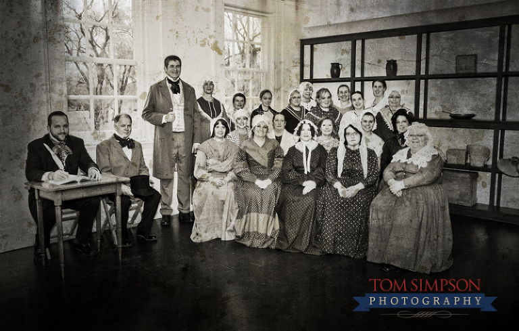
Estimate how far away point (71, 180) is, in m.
3.94
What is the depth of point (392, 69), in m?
5.52
